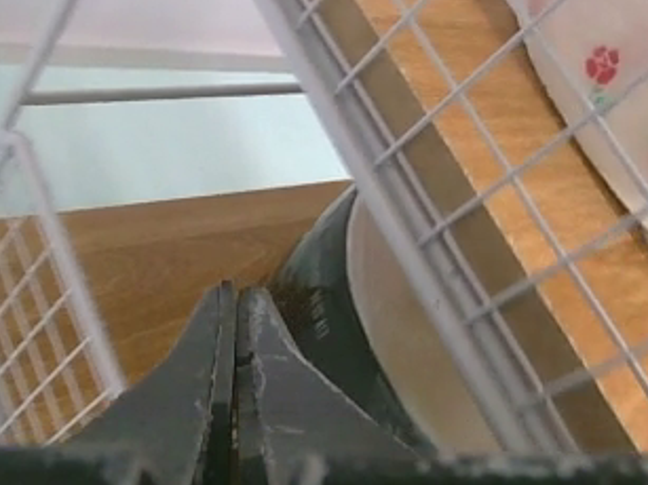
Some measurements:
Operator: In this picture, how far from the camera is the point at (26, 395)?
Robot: From the viewpoint of this photo, the point at (26, 395) is 23.6 cm away.
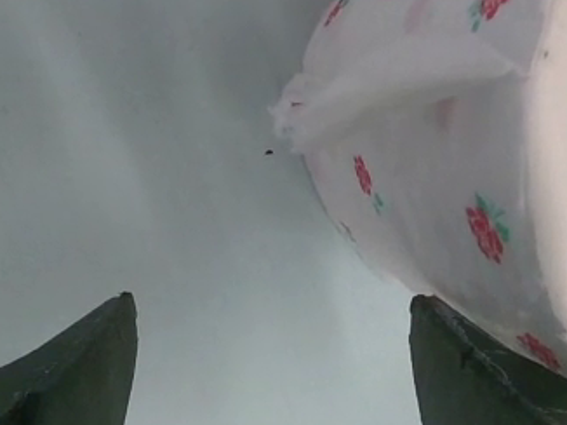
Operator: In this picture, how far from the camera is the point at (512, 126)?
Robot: From the viewpoint of this photo, the point at (512, 126) is 9.3 cm away.
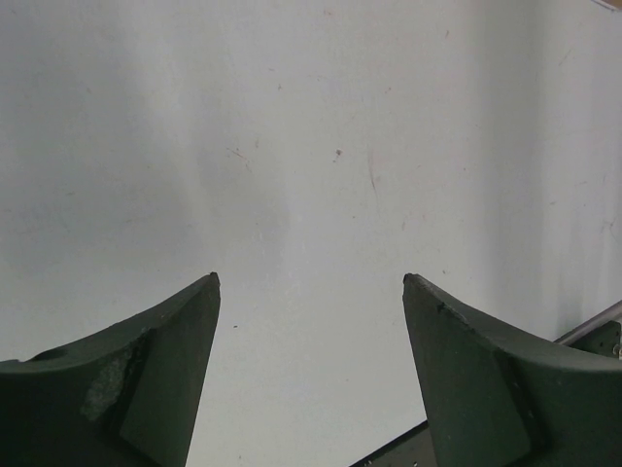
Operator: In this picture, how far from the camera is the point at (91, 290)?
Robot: From the viewpoint of this photo, the point at (91, 290) is 19.7 cm away.
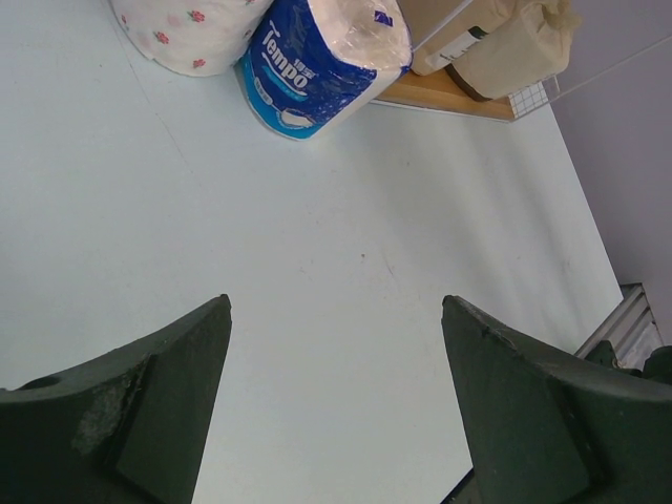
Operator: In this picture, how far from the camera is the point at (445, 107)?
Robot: From the viewpoint of this photo, the point at (445, 107) is 51.5 cm away.
